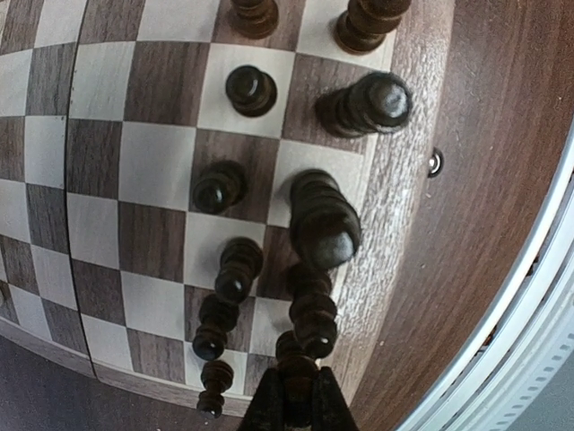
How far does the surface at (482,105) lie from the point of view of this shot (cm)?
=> Looks like 11.8 cm.
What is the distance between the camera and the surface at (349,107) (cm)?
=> It's roughly 6.5 cm from the lens.
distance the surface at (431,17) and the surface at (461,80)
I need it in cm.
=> Close to 4.0 cm.
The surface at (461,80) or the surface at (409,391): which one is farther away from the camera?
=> The surface at (409,391) is farther.
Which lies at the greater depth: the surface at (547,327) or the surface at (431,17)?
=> It would be the surface at (547,327).
